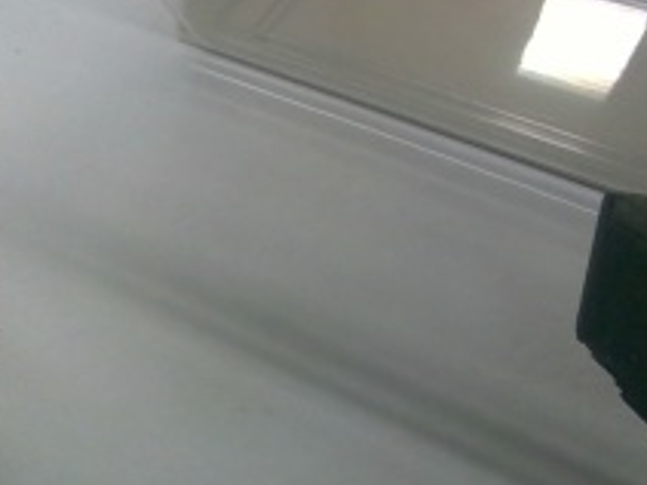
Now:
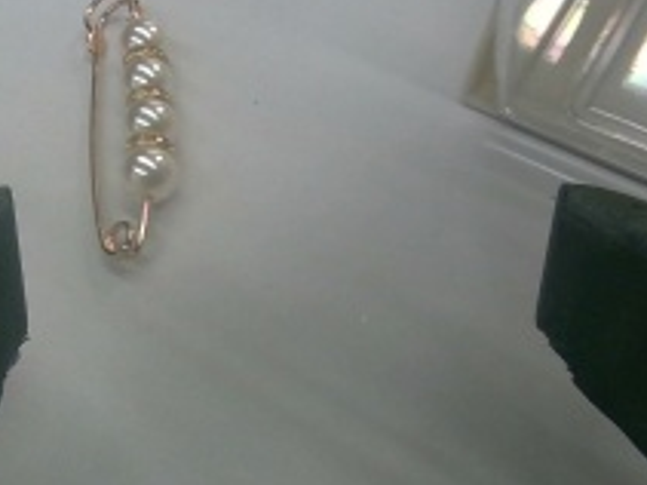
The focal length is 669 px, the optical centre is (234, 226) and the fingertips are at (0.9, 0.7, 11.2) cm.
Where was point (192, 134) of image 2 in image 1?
out of view
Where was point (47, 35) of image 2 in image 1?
out of view
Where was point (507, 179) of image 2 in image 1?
[213, 94]
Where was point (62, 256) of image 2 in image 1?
out of view
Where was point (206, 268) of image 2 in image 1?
out of view
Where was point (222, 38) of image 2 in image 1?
out of view
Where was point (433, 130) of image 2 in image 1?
[155, 61]
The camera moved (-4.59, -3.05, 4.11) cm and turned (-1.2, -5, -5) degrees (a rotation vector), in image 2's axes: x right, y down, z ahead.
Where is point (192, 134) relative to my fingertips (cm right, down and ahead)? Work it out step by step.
Same point in image 1: out of view, so can't triangulate
Depth ≈ 14.9 cm
Right of the camera = (x - centre x) · depth / focal length = (192 - 234) · 14.9 / 669 = -0.9 cm
Down from the camera = (y - centre y) · depth / focal length = (134 - 226) · 14.9 / 669 = -2.0 cm
Offset = (right, down, depth) - fingertips = (-0.9, -2.0, 14.9) - (0.9, 0.7, 11.2) = (-1.8, -2.7, 3.7) cm
Would closing now pinch that exact spot? no
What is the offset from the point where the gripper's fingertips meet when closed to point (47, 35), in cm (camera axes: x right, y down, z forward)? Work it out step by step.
Same point in image 1: out of view, so can't triangulate
Depth ≈ 16.8 cm
Right of the camera = (x - centre x) · depth / focal length = (47 - 234) · 16.8 / 669 = -4.7 cm
Down from the camera = (y - centre y) · depth / focal length = (35 - 226) · 16.8 / 669 = -4.8 cm
Offset = (right, down, depth) - fingertips = (-4.7, -4.8, 16.8) - (0.9, 0.7, 11.2) = (-5.6, -5.5, 5.6) cm
Would closing now pinch that exact spot? no
